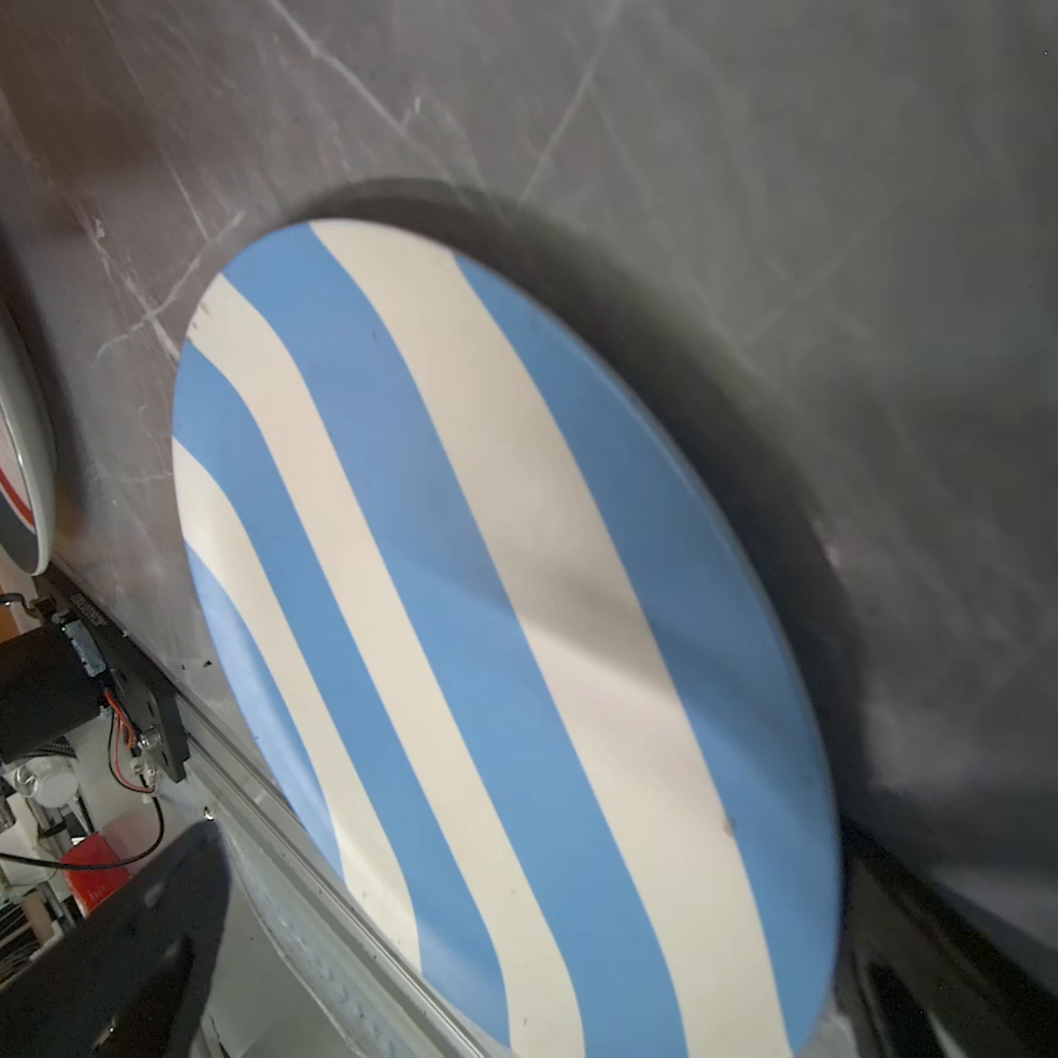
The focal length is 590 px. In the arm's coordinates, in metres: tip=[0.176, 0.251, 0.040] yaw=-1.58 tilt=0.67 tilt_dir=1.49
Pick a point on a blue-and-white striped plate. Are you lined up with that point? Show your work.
Blue-and-white striped plate: at (502, 648)
Spot straight below the gripper: (609, 756)
Error right in the image ≈ -0.027 m
Error up in the image ≈ 0.011 m
Image right, in the arm's axes = (cos(yaw), sin(yaw)) = (cos(-1.58), sin(-1.58)) = (-0.009, -1.000)
Image up, in the arm's axes = (-sin(yaw), cos(yaw)) = (1.000, -0.009)
Move = error right * image right + error up * image up = -0.027 * (-0.009, -1.000) + 0.011 * (1.000, -0.009) = (0.011, 0.027) m
Goal = tip + move = (0.176, 0.251) + (0.011, 0.027) = (0.187, 0.278) m
Distance to move = sqrt(0.011^2 + 0.027^2) = 0.029 m
Lined up (within 0.02 m)? 0.029 >= 0.02, so no
